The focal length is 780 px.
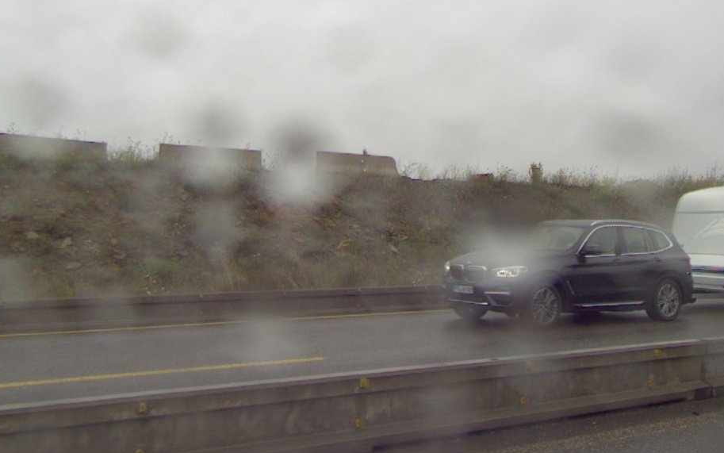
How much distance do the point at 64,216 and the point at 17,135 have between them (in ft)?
12.6

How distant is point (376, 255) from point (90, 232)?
26.6 ft

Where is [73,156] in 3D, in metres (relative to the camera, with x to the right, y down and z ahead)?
(-7.33, -1.69, 19.50)

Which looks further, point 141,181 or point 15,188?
point 141,181

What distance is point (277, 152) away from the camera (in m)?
23.8

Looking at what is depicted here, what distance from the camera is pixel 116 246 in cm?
1782

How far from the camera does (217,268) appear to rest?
17465 mm

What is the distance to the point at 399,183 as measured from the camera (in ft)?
90.7

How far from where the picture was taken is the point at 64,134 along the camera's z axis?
79.0 feet

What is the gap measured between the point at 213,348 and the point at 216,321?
2.34 meters

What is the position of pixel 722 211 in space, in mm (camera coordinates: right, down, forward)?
(7594, -304, 16791)

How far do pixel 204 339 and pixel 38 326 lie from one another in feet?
9.16

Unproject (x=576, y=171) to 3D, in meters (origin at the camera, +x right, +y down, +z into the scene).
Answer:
(9.04, -2.25, 33.47)

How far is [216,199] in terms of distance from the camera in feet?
68.4

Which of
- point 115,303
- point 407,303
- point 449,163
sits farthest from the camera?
point 449,163

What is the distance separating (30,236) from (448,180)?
16336 mm

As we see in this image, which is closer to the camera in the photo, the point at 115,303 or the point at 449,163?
the point at 115,303

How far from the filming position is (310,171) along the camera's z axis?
80.1ft

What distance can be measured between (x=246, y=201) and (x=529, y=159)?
47.4ft

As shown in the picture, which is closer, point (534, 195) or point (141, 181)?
point (141, 181)

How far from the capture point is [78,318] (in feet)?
37.0

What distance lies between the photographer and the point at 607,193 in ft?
107

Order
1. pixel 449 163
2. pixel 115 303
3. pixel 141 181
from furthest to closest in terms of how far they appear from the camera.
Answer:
pixel 449 163, pixel 141 181, pixel 115 303
